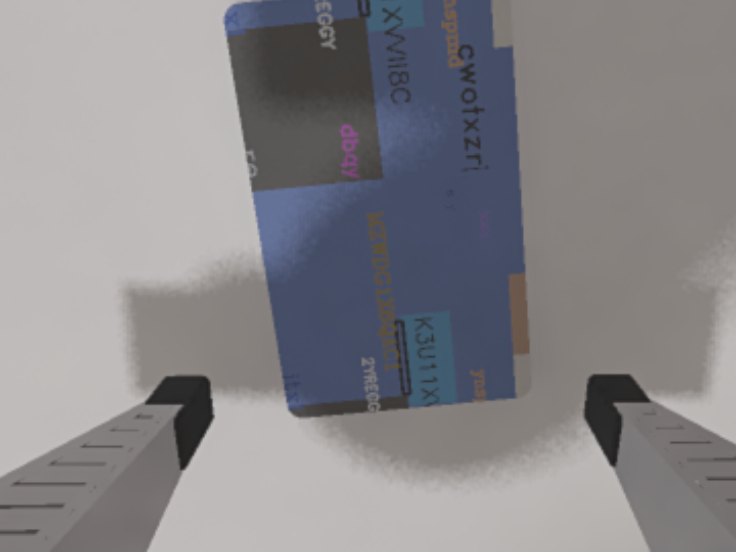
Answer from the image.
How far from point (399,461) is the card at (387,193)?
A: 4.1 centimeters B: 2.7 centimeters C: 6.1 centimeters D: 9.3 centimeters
C
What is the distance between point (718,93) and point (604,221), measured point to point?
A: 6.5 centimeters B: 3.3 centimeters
B
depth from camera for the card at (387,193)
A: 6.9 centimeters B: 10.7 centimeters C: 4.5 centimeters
B
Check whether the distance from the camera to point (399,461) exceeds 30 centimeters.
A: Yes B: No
B
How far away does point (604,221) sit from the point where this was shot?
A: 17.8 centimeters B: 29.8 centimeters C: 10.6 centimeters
C
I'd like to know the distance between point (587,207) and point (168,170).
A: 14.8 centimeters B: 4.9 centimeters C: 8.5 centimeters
C
